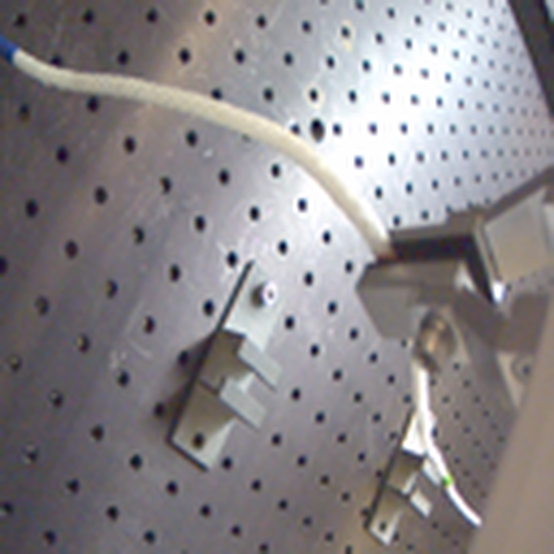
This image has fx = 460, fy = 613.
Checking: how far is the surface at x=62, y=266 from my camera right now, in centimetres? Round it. 20 centimetres
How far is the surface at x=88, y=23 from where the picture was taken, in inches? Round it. 9 inches
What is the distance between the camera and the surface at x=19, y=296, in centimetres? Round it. 19 centimetres
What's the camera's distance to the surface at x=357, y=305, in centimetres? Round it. 31 centimetres
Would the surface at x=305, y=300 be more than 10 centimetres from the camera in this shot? yep
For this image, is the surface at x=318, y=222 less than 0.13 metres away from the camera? nope
